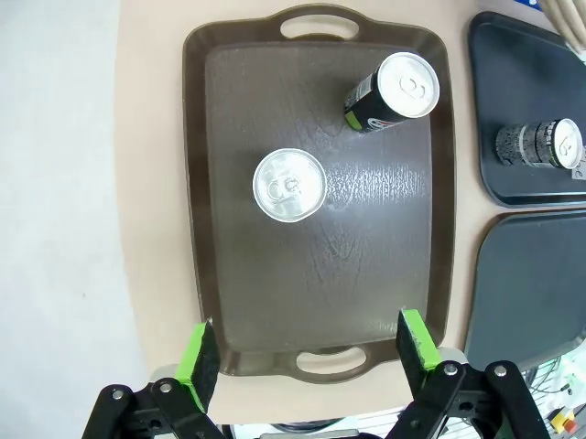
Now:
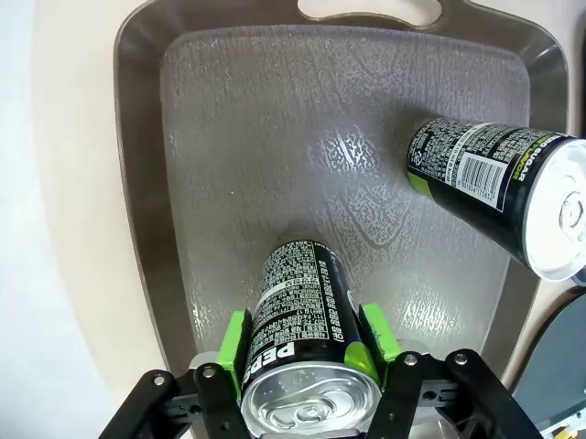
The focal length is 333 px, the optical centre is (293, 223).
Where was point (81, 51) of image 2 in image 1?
[154, 52]
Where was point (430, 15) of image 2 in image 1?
[353, 31]
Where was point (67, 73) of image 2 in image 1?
[144, 64]
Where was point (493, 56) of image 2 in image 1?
[396, 50]
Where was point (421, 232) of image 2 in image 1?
[361, 155]
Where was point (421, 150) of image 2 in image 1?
[349, 97]
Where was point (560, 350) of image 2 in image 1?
[509, 274]
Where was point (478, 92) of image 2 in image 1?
hidden
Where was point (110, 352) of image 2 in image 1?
[144, 263]
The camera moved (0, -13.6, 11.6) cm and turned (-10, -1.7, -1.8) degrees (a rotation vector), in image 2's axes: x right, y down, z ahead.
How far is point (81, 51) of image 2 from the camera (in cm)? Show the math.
In image 1: (154, 52)
Lens distortion: too large to triangulate
Depth ≈ 16.5 cm
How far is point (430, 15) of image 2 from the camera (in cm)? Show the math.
In image 1: (353, 31)
Lens distortion: too large to triangulate
Depth ≈ 16.3 cm
